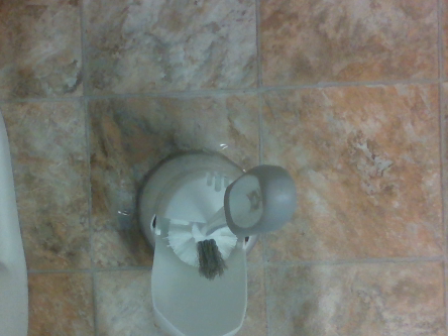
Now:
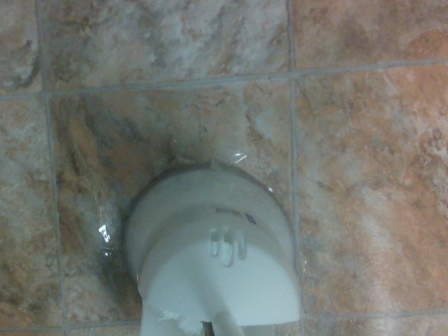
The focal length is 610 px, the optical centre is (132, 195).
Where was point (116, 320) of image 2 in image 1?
[130, 265]
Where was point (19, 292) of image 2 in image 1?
[59, 242]
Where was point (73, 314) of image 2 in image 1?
[98, 260]
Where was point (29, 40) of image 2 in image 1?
[75, 60]
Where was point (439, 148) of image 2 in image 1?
[361, 144]
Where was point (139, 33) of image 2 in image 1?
[154, 57]
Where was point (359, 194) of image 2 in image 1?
[306, 174]
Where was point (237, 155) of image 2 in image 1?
[221, 145]
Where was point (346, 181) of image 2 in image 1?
[297, 165]
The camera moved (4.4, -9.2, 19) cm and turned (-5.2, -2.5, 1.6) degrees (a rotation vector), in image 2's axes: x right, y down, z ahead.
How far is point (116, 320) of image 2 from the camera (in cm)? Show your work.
In image 1: (130, 265)
Lens distortion: small
Corrected for the turn = (130, 265) rotated by (5.2, 2.5, -1.6) degrees = (158, 209)
Disparity in y = 209 - 320 = -111 px
Pixels from centre = 209 - 195 = 14 px
Depth = (focal length × move down - pixels from centre × move ahead) / disparity = (610 × (-9.2) - 14 × 19) / (-111) = (-5612 - 266) / (-111) = -5878 / (-111) = 53.0 cm
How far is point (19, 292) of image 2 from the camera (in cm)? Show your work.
In image 1: (59, 242)
Lens distortion: small
Corrected for the turn = (59, 242) rotated by (5.2, 2.5, -1.6) degrees = (87, 188)
Disparity in y = 188 - 292 = -104 px
Pixels from centre = 188 - 195 = -7 px
Depth = (focal length × move down - pixels from centre × move ahead) / disparity = (610 × (-9.2) - (-7) × 19) / (-104) = (-5612 - (-133)) / (-104) = -5479 / (-104) = 52.7 cm
